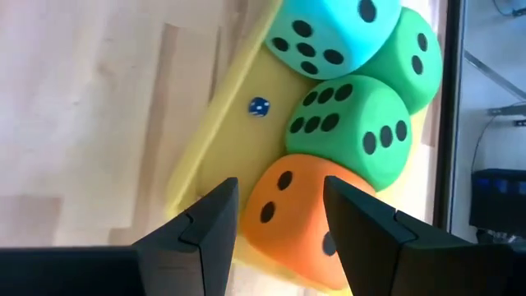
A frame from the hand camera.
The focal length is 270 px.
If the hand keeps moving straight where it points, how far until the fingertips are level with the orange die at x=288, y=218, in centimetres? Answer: 5.8 centimetres
